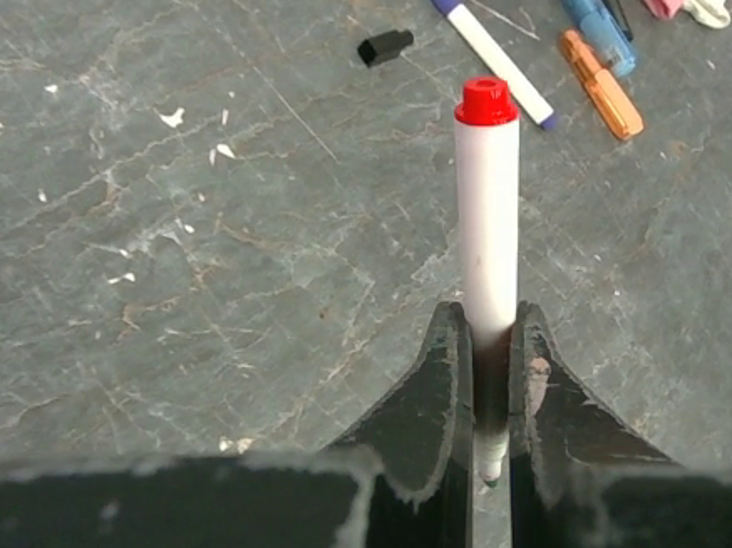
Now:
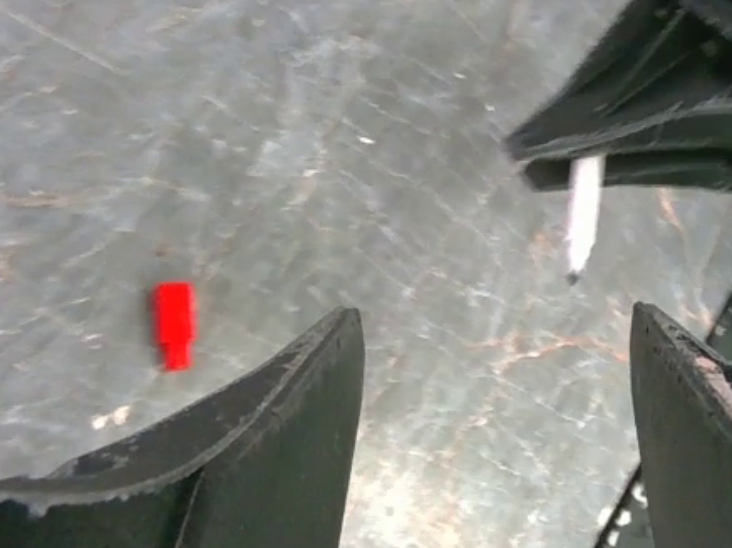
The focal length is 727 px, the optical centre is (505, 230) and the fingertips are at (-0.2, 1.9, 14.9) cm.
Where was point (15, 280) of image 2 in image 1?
[205, 294]
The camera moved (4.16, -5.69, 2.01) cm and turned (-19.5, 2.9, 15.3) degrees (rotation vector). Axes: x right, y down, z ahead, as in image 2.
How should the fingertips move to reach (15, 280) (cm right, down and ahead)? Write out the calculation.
Same point in image 1: (205, 294)
Lens distortion: small
Without the rotation = (205, 294) rotated by (19.5, -2.9, -15.3) degrees = (153, 130)
Disparity in y = 130 - 280 = -150 px
Pixels from centre = 130 - 230 = -100 px
Depth = (focal length · move down - pixels from centre · move ahead) / disparity = (727 · (-5.69) - (-100) · 2.01) / (-150) = (-4136.63 - (-201)) / (-150) = -3935.63 / (-150) = 26.2 cm
Right of the camera ≈ -17.8 cm
Down from the camera ≈ 1.8 cm
From the fingertips = (right, down, depth) - fingertips = (-17.8, 1.8, 26.2) - (-0.2, 1.9, 14.9) = (-17.6, -0.1, 11.3) cm
Between the fingers? no
